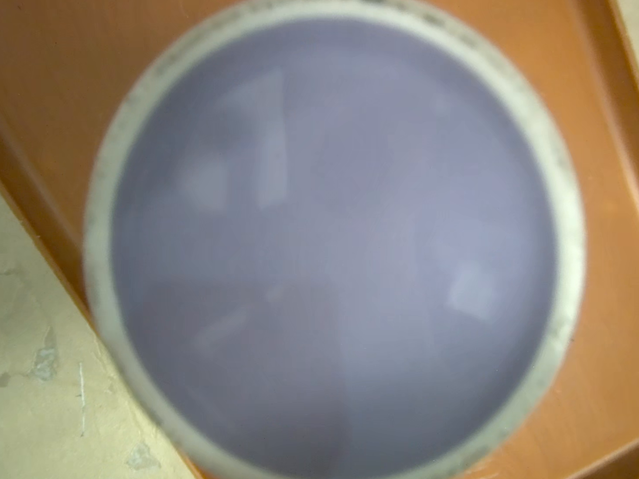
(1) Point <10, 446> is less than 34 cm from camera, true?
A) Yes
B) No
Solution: A
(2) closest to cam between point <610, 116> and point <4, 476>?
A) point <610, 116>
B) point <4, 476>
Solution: A
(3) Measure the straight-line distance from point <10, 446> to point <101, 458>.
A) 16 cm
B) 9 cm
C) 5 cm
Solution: C
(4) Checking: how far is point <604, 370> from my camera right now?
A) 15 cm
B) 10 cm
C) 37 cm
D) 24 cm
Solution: A
